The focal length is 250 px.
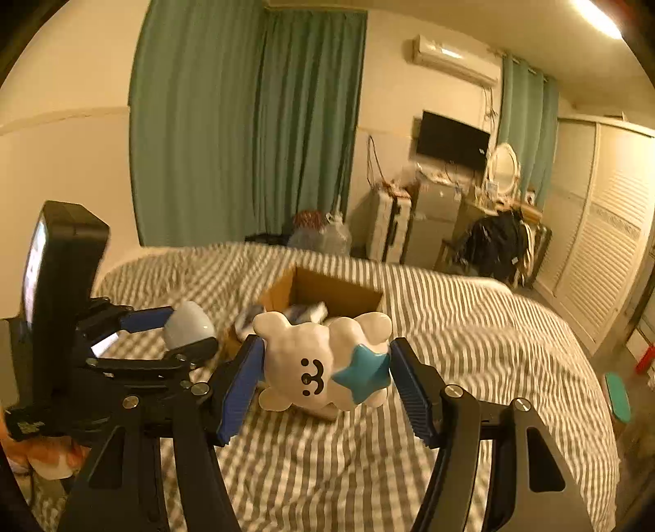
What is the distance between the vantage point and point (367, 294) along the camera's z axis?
44.1 centimetres

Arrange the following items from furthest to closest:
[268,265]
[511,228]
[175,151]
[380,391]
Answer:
[511,228] > [175,151] > [268,265] > [380,391]

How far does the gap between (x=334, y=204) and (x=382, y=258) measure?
73.2 cm

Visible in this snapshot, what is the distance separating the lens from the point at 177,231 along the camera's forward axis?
112.1 centimetres

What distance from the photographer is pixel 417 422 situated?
73mm

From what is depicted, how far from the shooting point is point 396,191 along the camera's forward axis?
1.881 m

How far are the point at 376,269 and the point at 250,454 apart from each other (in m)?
0.506

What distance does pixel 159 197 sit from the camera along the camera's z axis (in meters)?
0.916

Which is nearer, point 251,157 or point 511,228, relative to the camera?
point 511,228

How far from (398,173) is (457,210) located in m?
0.621

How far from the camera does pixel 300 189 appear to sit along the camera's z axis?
231.8 cm

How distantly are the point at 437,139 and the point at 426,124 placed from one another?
17.0 centimetres

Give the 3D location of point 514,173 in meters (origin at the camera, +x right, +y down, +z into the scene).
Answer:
(1.868, -1.016, 1.864)

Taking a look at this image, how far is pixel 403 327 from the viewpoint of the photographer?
18.57 inches

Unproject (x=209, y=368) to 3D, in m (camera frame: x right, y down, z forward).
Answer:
(-0.182, 0.144, 0.339)

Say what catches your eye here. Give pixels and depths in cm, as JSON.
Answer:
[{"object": "bear figurine", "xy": [310, 364], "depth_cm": 10.3}]

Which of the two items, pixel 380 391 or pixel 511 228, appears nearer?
pixel 380 391

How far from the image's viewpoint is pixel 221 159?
145.4cm
